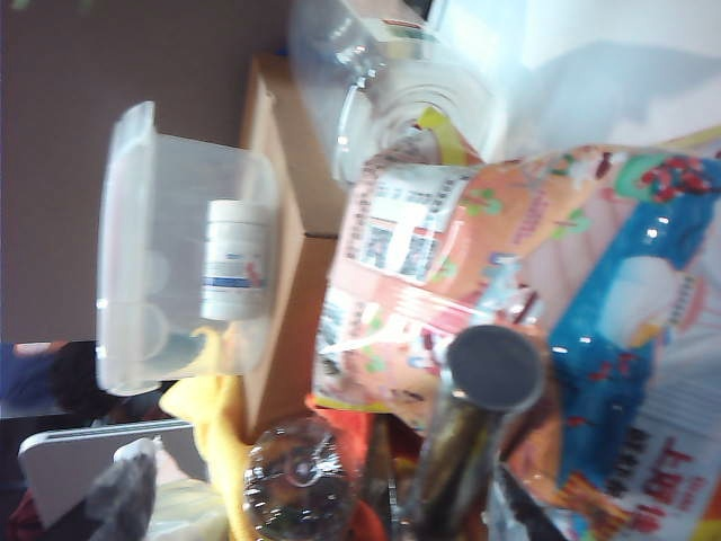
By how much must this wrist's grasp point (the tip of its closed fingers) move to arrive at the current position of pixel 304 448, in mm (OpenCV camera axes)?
(-24, 59, 179)

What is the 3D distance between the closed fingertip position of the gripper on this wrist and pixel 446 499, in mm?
38

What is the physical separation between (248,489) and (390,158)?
0.651 feet

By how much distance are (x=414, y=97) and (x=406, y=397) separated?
0.127 metres

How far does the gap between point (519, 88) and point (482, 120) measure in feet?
0.069

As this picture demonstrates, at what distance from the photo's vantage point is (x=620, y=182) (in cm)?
11.3

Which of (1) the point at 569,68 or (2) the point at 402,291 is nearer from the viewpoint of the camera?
(2) the point at 402,291

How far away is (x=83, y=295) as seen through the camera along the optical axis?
1.778ft

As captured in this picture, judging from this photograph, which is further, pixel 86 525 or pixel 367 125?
pixel 367 125

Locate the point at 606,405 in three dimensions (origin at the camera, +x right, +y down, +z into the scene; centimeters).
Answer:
(4.8, 2.8, 10.4)

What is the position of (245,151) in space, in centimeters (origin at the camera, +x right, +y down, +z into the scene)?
(-7.3, -7.0, 30.7)

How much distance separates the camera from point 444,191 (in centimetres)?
13.7

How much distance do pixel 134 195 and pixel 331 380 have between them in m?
0.140

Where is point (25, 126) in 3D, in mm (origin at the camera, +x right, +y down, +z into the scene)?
(-276, -114, 414)

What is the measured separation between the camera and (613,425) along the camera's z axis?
4.09 inches

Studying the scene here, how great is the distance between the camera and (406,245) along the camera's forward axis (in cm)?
14.0

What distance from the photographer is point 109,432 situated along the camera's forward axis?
2.357ft

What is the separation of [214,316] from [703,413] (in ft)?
0.751

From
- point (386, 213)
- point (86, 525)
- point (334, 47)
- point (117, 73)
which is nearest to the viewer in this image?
point (86, 525)

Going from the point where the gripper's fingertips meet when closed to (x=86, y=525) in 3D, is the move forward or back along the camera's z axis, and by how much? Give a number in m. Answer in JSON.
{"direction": "back", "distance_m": 0.019}

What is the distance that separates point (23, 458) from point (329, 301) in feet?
2.400

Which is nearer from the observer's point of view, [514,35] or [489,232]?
[489,232]

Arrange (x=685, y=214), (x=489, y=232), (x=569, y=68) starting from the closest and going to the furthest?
(x=685, y=214) → (x=489, y=232) → (x=569, y=68)

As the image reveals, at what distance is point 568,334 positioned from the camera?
0.354 ft

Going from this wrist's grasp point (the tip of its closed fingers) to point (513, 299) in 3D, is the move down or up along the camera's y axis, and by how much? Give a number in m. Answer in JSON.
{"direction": "up", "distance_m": 0.030}

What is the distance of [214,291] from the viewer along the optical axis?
0.270 m

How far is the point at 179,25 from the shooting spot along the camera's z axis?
0.391 metres
